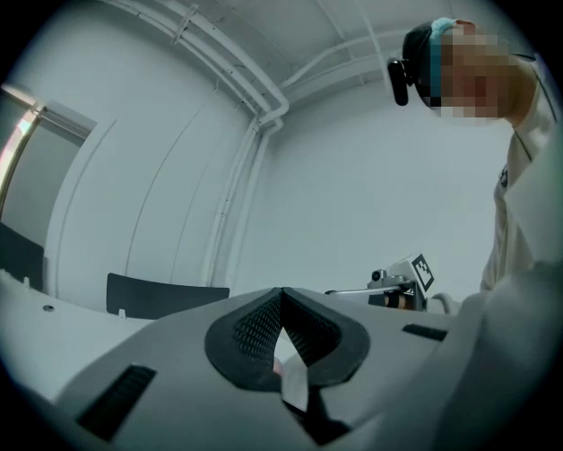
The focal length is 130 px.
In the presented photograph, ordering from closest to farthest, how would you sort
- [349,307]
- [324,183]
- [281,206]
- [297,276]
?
[349,307]
[297,276]
[324,183]
[281,206]

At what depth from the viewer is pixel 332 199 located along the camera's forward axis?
1.052 meters

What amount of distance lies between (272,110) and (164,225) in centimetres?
154.2

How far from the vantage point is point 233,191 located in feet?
3.695

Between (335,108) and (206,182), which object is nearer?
(206,182)

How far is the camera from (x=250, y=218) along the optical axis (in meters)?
1.303

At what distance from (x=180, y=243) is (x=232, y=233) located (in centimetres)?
43.7

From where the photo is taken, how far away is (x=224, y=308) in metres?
0.066

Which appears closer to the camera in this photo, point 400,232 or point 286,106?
point 400,232

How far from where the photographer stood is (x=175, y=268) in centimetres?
78.7

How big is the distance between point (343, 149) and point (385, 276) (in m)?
1.319

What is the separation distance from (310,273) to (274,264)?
324mm

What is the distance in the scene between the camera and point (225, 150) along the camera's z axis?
3.738 feet

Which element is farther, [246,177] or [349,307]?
[246,177]

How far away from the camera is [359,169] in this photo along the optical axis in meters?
0.996

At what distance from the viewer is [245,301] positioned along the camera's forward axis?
79mm

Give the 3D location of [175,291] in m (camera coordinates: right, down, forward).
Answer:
(-0.664, 0.419, 0.671)

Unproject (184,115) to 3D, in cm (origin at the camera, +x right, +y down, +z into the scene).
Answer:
(-80.7, -91.3, 78.2)

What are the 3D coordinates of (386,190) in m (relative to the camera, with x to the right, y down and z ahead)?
(0.776, -0.256, 0.832)

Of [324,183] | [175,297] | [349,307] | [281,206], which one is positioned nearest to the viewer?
[349,307]

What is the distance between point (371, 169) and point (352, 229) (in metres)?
0.532

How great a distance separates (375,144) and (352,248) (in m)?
0.972

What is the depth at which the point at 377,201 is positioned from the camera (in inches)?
33.48
